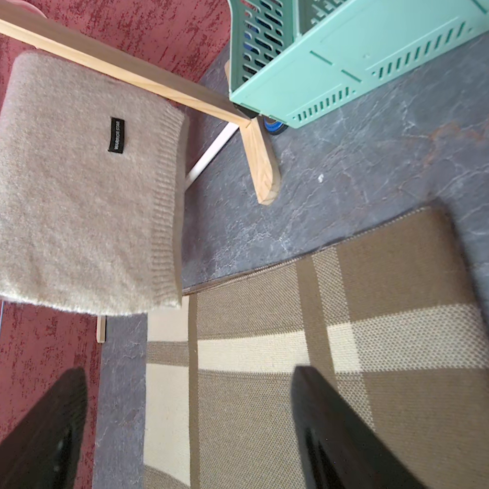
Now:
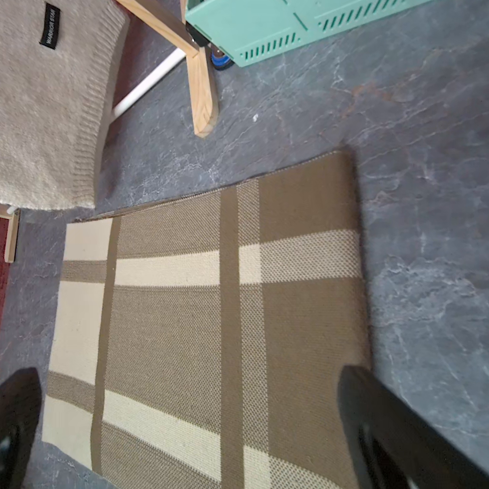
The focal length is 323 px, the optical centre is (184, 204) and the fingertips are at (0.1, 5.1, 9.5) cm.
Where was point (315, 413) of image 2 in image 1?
out of view
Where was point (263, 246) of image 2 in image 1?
[356, 325]
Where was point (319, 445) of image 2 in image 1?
out of view
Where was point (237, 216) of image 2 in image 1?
[318, 290]
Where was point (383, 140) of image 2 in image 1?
[485, 188]
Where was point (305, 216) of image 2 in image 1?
[402, 288]
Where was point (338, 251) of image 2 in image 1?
[454, 333]
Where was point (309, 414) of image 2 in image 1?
out of view
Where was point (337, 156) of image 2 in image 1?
[427, 213]
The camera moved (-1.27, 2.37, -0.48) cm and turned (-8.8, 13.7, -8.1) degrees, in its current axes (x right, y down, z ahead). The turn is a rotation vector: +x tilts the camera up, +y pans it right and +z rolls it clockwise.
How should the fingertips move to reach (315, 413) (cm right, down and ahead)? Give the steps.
Match in image 1: out of view, so can't triangulate
Depth ≈ 21.9 cm
Right of the camera ≈ 8.9 cm
Down from the camera ≈ 13.3 cm
Offset = (right, down, depth) - fingertips = (8.9, 13.3, 21.9) - (0.1, 5.1, 9.5) = (8.8, 8.2, 12.4) cm
If I closed now, would that point be between the fingertips? no
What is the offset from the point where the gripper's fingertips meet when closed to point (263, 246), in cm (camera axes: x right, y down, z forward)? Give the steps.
Match in image 1: (356, 325)
Lens distortion: small, but non-square pixels can throw off triangulation
Depth ≈ 27.5 cm
Right of the camera ≈ 6.8 cm
Down from the camera ≈ 3.3 cm
Offset = (right, down, depth) - fingertips = (6.8, 3.3, 27.5) - (0.1, 5.1, 9.5) = (6.7, -1.8, 18.0) cm
If I closed now, would that point be between the fingertips? no
